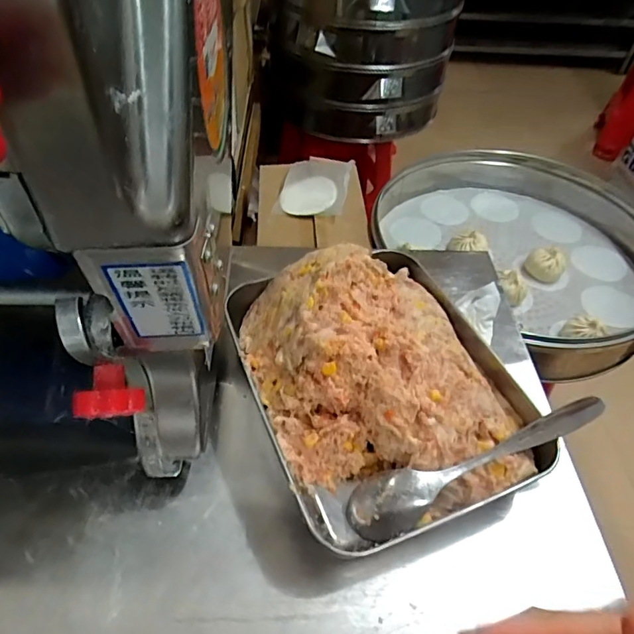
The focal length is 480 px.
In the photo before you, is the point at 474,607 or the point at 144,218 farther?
the point at 474,607

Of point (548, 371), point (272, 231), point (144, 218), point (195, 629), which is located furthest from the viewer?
point (272, 231)

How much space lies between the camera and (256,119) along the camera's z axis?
4.702 feet

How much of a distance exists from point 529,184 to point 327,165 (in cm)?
45.4

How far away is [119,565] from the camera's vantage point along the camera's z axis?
32.6cm

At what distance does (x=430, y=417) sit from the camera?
1.122ft

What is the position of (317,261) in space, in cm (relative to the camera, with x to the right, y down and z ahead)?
(0.0, -4.7, 40.5)

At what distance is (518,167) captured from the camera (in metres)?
1.039

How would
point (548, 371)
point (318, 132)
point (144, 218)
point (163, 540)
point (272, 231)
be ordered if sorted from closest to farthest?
point (144, 218), point (163, 540), point (548, 371), point (272, 231), point (318, 132)

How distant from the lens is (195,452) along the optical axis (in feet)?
1.099

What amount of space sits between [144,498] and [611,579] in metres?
0.337

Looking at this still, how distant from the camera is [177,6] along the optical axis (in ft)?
0.563

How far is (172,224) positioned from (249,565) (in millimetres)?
261

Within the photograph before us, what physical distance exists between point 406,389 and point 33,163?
26.6 centimetres

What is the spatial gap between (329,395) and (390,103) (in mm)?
1183

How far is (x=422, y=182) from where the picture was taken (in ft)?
3.419

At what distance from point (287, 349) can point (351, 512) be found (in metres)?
0.130

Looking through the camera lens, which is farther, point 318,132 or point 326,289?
point 318,132

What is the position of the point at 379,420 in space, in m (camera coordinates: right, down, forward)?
(0.044, 0.073, 0.337)

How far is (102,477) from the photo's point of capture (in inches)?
14.40

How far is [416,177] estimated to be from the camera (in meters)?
1.026

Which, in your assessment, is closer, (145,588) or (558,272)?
(145,588)

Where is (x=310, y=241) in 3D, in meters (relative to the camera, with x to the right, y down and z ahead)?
(-0.012, -0.136, 0.856)
